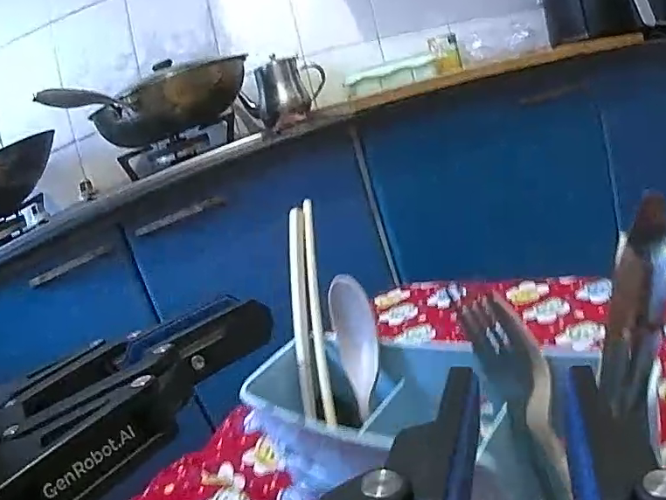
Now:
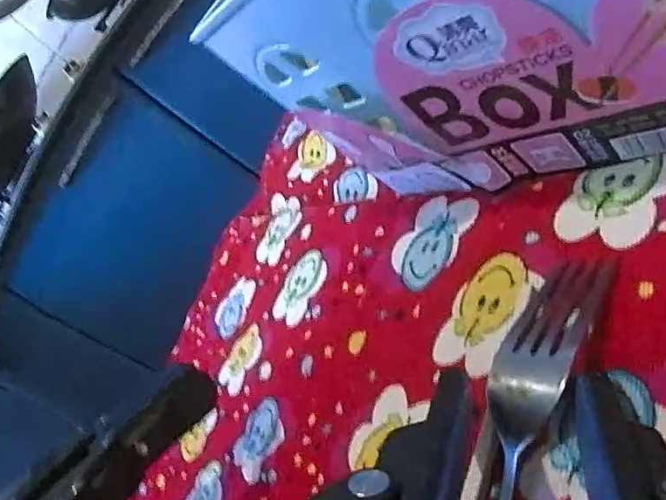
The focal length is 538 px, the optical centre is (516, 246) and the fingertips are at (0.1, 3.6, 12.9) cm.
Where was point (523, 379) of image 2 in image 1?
out of view
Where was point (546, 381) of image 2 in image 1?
out of view
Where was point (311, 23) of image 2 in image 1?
[318, 458]
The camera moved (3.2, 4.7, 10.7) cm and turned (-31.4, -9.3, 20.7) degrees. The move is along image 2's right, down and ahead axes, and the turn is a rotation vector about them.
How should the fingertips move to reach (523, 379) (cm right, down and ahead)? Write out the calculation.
In image 1: out of view, so can't triangulate
Depth by eye ≈ 12.3 cm
Right of the camera = (x - centre x) × depth / focal length = (523 - 516) × 12.3 / 538 = 0.2 cm
Down from the camera = (y - centre y) × depth / focal length = (379 - 246) × 12.3 / 538 = 3.0 cm
Offset = (right, down, depth) - fingertips = (0.2, 3.0, 12.3) - (0.1, 3.6, 12.9) = (0.1, -0.6, -0.6) cm
Is that point where the fingertips would close? yes
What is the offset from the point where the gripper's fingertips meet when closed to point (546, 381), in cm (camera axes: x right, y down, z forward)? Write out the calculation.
In image 1: out of view, so can't triangulate
Depth by eye ≈ 12.0 cm
Right of the camera = (x - centre x) × depth / focal length = (546 - 516) × 12.0 / 538 = 0.7 cm
Down from the camera = (y - centre y) × depth / focal length = (381 - 246) × 12.0 / 538 = 3.0 cm
Offset = (right, down, depth) - fingertips = (0.7, 3.0, 12.0) - (0.1, 3.6, 12.9) = (0.6, -0.6, -0.9) cm
Is that point where the fingertips would close? yes
